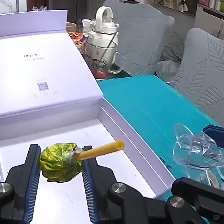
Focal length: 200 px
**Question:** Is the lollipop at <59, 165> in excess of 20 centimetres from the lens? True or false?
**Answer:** false

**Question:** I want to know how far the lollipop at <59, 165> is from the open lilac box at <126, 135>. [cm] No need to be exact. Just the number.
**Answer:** 24

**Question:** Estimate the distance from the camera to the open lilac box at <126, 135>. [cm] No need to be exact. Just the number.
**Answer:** 34

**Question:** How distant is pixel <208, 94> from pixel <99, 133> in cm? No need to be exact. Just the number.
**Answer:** 42

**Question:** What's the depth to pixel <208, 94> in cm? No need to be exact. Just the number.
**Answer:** 59

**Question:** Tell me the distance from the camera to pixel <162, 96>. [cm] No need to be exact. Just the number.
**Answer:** 52

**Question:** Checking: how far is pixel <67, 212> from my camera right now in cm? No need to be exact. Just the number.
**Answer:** 24

